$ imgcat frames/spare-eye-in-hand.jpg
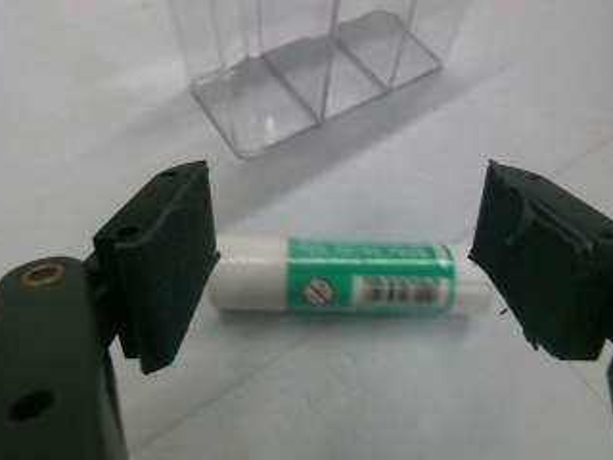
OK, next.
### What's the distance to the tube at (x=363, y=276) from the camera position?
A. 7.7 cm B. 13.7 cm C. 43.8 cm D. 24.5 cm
B.

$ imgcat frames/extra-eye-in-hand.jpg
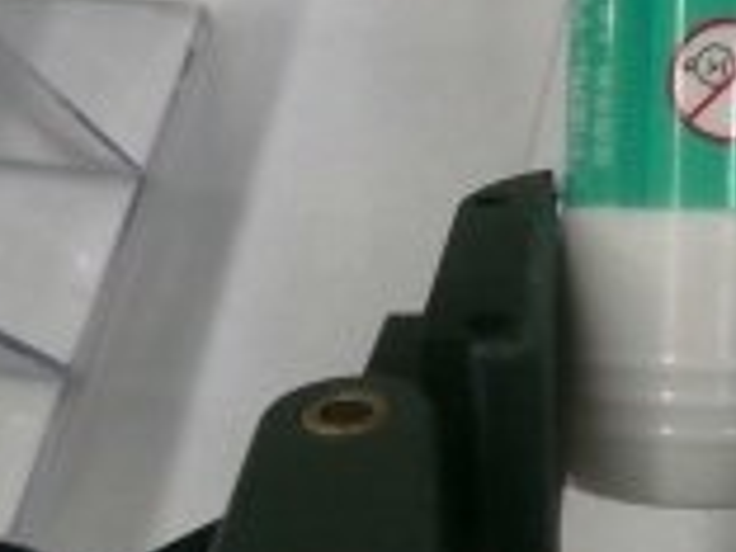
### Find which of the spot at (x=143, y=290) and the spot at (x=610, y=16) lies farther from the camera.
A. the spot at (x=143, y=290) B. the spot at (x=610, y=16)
A.

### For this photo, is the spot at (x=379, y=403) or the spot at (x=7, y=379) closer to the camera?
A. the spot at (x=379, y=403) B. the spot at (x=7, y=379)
A.

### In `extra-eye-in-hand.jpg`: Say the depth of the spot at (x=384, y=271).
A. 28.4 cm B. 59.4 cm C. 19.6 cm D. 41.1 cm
C.

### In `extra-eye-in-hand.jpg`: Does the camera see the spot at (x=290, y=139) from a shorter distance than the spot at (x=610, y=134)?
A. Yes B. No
B.

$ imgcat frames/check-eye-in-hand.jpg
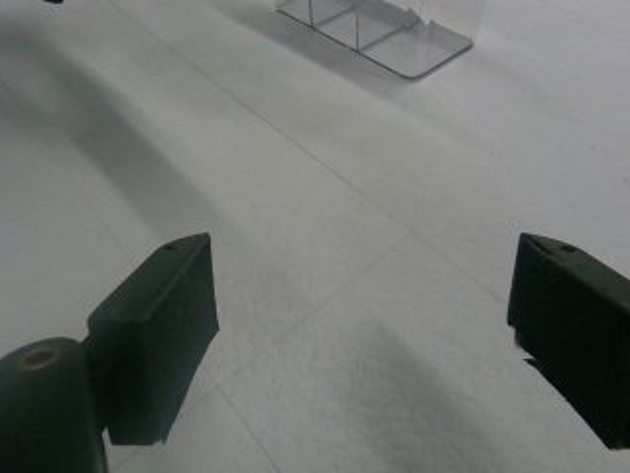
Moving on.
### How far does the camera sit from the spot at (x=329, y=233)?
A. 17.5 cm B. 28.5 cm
A.

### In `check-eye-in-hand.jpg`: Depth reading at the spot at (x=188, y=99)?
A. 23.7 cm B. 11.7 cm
A.

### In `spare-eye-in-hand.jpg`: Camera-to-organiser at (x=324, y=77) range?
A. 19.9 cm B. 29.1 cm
A.

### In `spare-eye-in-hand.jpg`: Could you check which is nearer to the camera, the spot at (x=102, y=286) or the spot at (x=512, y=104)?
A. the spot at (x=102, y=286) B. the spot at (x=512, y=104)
A.

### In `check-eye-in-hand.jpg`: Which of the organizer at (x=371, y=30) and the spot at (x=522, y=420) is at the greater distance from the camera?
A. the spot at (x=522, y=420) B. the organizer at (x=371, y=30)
B.

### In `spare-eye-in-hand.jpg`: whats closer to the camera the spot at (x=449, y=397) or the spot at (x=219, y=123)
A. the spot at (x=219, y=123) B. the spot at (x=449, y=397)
B.

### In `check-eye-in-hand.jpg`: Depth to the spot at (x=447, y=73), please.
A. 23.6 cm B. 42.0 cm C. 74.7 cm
A.

